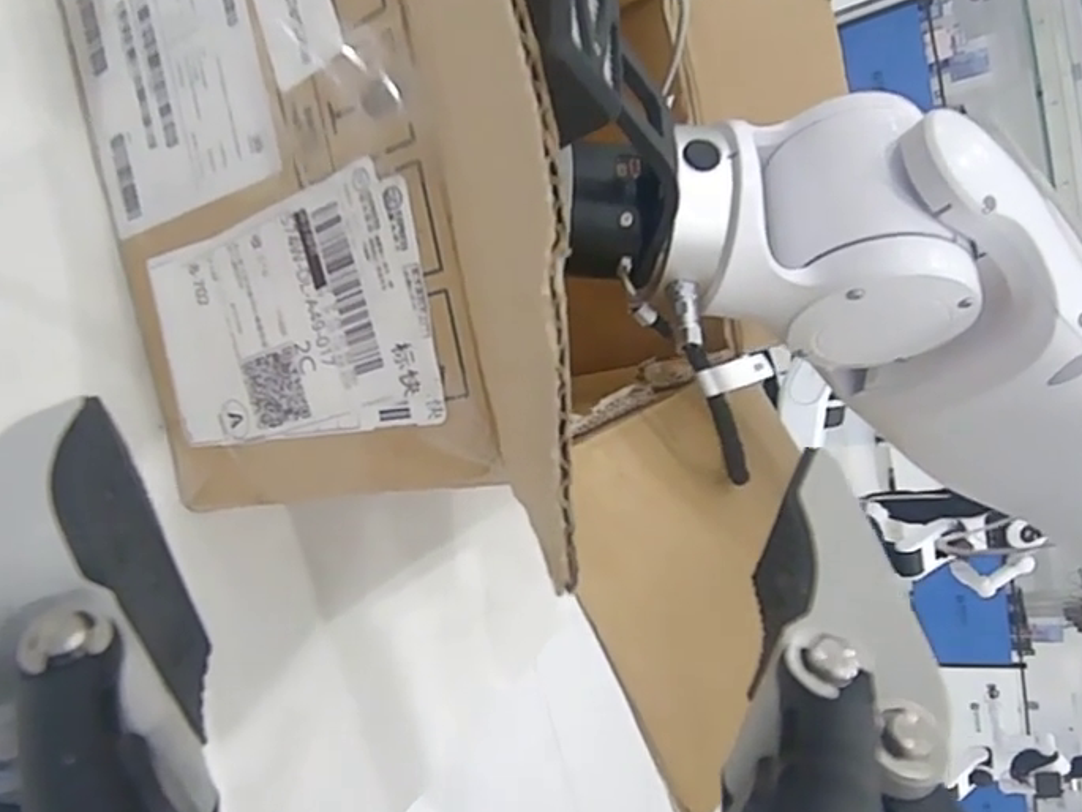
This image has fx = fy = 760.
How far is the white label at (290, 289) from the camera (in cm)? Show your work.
Physical span ~ 7.7 cm
Edges: (273, 207), (320, 433)
Apparent span = sqrt((320 - 273)**2 + (433 - 207)**2) = 231 px
Depth = focal length * physical span / apparent span = 760 * 7.7 / 231 = 25.3 cm
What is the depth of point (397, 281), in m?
0.225
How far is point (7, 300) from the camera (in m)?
0.265
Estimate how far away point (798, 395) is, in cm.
226.2
